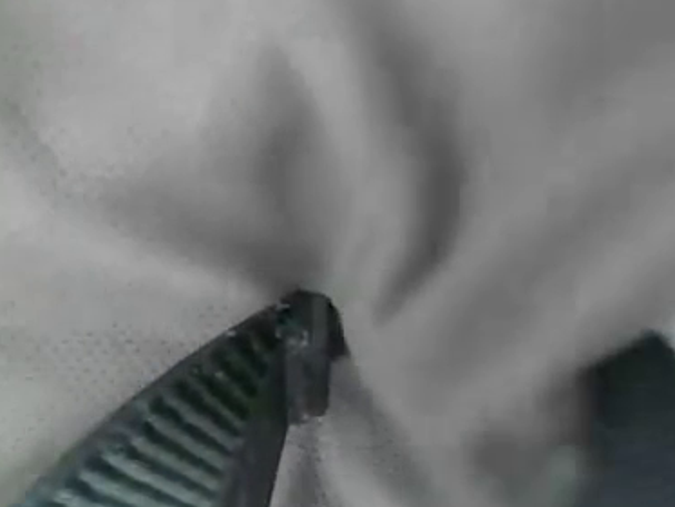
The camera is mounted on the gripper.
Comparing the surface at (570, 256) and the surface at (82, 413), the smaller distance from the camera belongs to the surface at (570, 256).
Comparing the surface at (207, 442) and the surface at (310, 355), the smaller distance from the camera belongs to the surface at (207, 442).
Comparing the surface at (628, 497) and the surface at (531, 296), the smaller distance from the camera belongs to the surface at (628, 497).
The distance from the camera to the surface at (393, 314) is 12.4 centimetres.
